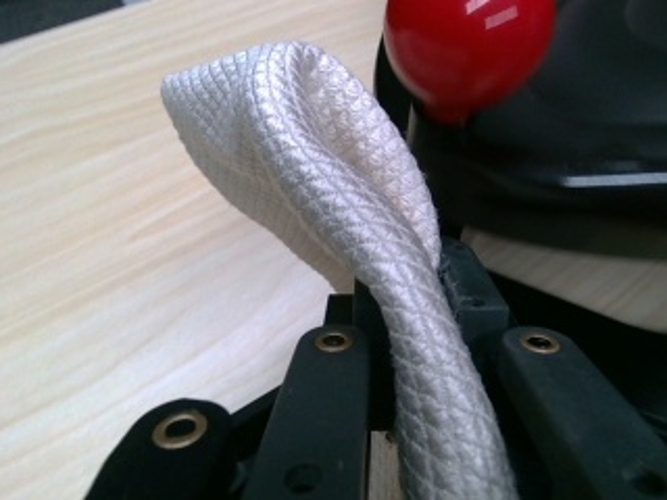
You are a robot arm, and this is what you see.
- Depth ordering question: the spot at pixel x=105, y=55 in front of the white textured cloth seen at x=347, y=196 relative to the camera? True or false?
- false
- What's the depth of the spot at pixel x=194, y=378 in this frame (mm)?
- The spot at pixel x=194, y=378 appears at a camera distance of 194 millimetres.
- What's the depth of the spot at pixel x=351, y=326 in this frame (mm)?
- The estimated depth of the spot at pixel x=351, y=326 from the camera is 81 millimetres.
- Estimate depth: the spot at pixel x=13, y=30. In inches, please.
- The range from the camera to the spot at pixel x=13, y=30 is 50.4 inches.
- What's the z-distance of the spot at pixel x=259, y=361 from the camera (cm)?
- The distance between the lens and the spot at pixel x=259, y=361 is 19.6 centimetres.
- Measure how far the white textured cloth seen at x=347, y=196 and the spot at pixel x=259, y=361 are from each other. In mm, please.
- distance from the white textured cloth seen at x=347, y=196 to the spot at pixel x=259, y=361 is roughly 135 millimetres
